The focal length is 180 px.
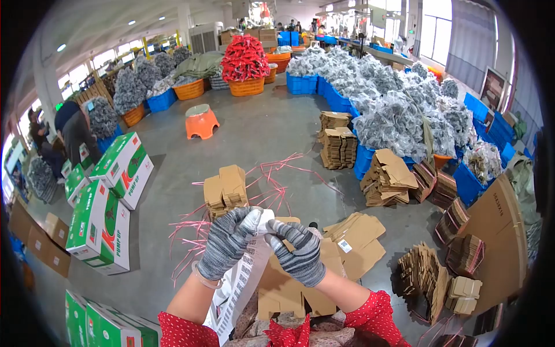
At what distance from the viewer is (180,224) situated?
1.023 meters

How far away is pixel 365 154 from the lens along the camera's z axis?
43.49 inches

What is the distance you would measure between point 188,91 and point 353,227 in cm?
268.0

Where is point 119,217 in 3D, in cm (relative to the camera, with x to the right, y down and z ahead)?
(-112.2, 32.6, 88.1)

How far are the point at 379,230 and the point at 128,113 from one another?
311.5 centimetres

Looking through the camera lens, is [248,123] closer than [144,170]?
No

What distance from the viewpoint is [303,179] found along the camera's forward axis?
1264 millimetres

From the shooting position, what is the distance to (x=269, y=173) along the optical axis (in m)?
1.312

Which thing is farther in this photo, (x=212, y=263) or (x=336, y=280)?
(x=336, y=280)

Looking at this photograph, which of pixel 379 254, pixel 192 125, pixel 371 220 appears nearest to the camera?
pixel 379 254

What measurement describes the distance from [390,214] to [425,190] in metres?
0.326

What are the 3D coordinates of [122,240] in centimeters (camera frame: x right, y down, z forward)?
(-105.1, 46.6, 81.0)

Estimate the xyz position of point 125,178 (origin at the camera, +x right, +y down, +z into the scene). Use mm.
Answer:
(-1146, 47, 1001)

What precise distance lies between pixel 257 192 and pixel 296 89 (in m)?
1.669

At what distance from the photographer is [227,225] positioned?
0.259 meters

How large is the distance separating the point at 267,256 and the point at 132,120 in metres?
2.765

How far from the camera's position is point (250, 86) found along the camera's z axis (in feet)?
7.339

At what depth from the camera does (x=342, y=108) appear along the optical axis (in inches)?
66.41

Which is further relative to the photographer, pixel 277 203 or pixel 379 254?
pixel 277 203

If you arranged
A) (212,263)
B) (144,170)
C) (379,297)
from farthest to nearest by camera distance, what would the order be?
(144,170)
(379,297)
(212,263)

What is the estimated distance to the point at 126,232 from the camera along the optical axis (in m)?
0.904

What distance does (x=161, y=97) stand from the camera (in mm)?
2161

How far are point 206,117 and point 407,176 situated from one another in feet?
5.668
